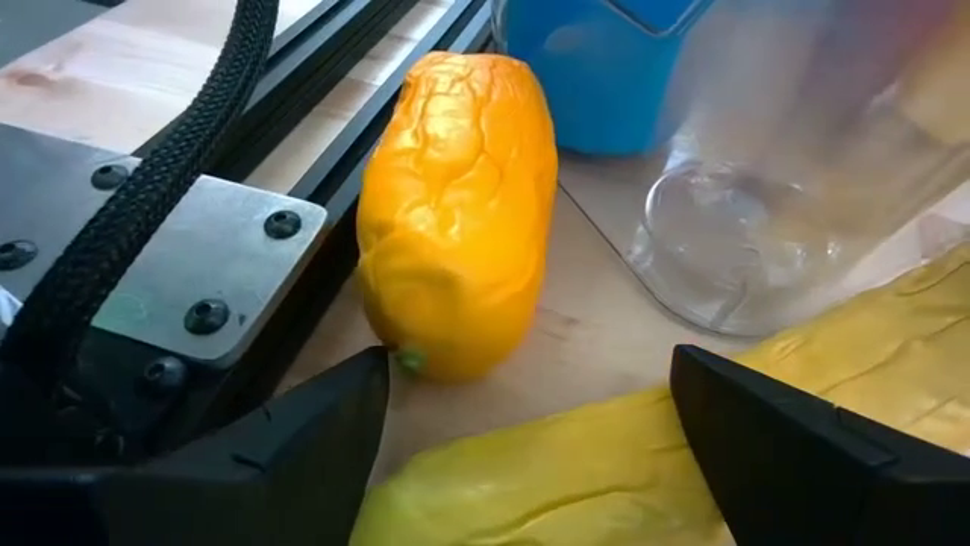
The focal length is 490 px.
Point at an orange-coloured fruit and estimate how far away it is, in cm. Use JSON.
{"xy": [456, 214], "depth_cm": 9.9}
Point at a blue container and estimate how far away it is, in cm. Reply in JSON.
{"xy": [607, 76], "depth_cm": 15.9}
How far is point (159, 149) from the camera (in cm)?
8.2
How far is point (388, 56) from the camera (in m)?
0.23
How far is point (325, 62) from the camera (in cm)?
20.0
